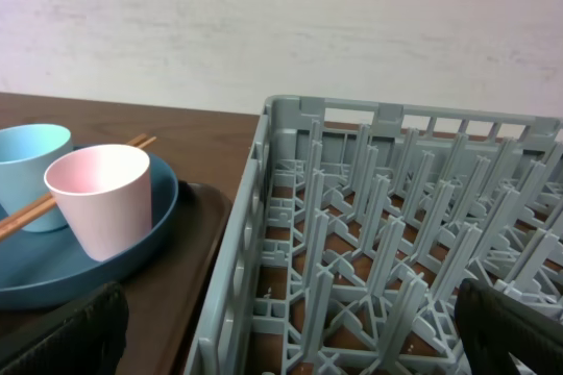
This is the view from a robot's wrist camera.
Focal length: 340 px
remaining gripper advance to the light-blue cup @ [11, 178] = 6.9 inches
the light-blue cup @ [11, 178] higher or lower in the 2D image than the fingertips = higher
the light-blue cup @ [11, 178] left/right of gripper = left
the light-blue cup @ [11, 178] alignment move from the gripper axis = left by 8.7 inches, down by 1.4 inches
